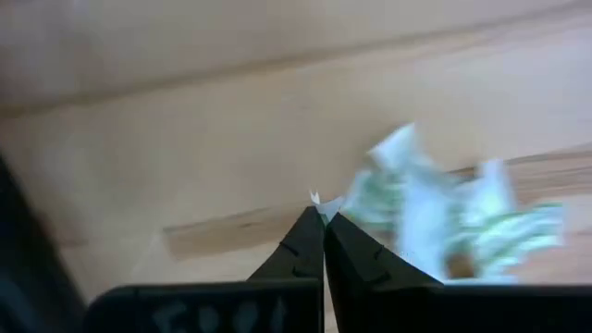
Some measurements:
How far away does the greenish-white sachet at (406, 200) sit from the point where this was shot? 4.8 inches, roughly.
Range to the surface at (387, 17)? That's 4.1 inches.
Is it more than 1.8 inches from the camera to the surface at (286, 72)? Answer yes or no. yes
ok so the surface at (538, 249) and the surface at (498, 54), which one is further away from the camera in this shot It's the surface at (538, 249).
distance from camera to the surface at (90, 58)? It's about 4.0 inches away.
